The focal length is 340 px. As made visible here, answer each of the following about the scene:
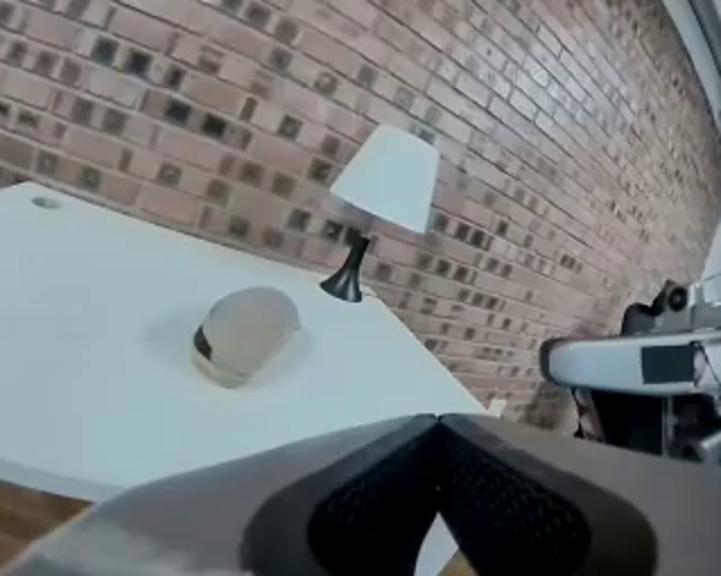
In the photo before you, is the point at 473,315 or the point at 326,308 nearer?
the point at 326,308

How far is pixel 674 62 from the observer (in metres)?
0.970

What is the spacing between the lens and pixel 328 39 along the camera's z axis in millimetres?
623

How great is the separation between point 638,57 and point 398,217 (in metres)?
1.321

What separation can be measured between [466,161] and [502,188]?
0.161 metres

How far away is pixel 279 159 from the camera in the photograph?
70.1 centimetres

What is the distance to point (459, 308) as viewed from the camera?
40.37 inches

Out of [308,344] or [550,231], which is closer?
[308,344]

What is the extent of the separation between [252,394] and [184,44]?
0.650 m

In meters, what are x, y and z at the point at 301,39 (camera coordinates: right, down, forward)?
(-0.142, -0.511, 0.609)

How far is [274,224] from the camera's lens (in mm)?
752

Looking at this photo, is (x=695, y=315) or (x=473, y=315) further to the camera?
(x=473, y=315)

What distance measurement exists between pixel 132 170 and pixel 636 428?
2.737 ft

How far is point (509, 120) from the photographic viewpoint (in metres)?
0.832

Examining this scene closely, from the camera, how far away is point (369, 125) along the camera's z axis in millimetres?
729

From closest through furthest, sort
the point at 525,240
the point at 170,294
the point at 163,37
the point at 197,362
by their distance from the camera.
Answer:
the point at 197,362 < the point at 170,294 < the point at 163,37 < the point at 525,240

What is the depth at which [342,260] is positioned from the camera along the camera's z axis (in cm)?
83.8

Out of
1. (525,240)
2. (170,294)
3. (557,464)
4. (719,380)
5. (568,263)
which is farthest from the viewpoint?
(568,263)

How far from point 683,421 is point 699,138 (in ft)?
7.301

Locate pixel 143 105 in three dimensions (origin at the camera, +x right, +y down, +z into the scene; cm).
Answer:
(-43.8, -33.7, 57.3)

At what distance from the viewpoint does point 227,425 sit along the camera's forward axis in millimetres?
304

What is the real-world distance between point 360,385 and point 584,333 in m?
1.357

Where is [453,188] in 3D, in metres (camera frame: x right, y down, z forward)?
(0.244, -0.265, 0.860)
